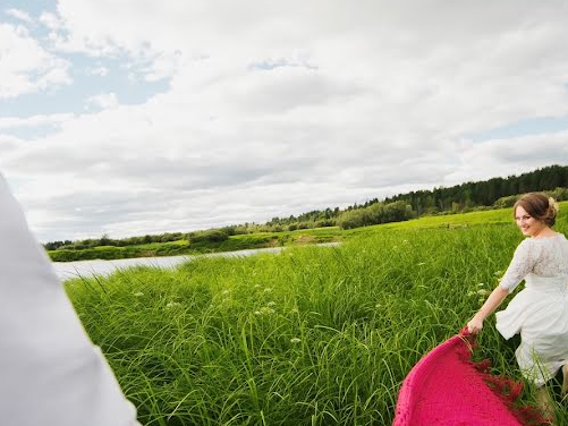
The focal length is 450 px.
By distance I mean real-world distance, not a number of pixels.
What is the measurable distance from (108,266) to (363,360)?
6.16 m

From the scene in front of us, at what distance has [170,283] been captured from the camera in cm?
691

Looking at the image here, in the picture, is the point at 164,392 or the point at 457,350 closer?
the point at 457,350

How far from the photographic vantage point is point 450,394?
7.05 ft

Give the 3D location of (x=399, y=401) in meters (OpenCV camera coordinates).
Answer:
(0.45, 0.73, 1.75)

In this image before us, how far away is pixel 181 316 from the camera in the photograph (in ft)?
15.5

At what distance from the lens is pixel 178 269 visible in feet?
32.0

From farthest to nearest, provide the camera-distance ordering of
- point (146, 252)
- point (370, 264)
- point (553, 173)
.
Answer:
point (553, 173) → point (146, 252) → point (370, 264)

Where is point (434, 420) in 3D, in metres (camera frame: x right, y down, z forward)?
(0.62, 0.85, 1.86)

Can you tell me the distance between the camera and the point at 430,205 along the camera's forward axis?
57.3m

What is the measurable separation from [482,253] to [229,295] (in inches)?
181

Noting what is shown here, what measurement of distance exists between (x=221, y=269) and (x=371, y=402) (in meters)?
6.53

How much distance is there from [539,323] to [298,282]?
284 cm

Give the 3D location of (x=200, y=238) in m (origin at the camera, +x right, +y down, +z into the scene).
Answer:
(-6.02, 1.82, 32.62)

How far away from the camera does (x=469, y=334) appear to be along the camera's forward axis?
141 inches

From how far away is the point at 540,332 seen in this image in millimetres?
3873

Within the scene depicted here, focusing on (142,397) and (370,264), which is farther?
(370,264)

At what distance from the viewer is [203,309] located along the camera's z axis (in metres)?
5.10

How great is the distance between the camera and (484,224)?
1363 cm

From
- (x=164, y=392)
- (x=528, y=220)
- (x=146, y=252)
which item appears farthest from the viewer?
(x=146, y=252)

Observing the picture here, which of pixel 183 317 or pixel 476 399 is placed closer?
pixel 476 399

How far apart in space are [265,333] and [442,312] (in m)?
1.88

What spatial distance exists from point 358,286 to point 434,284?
1.18 metres
